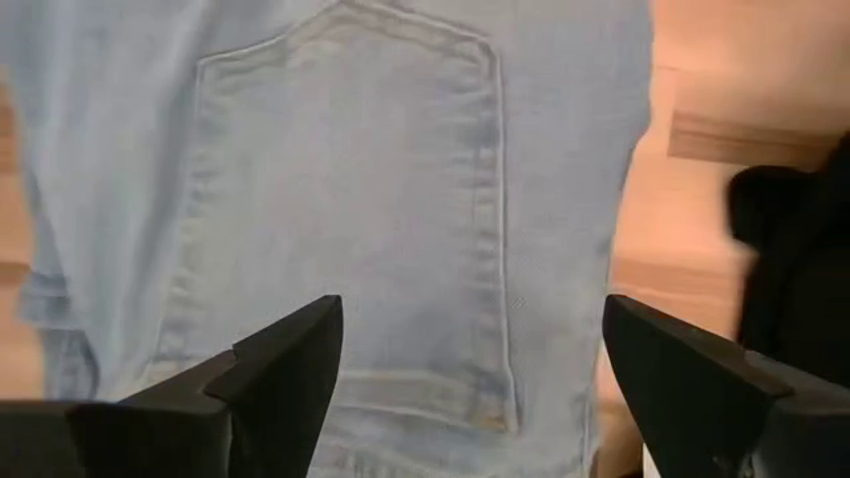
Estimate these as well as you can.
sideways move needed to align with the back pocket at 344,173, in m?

Should be 0.052 m to the left.

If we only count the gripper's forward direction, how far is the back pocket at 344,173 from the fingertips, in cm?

11.0 cm or so.

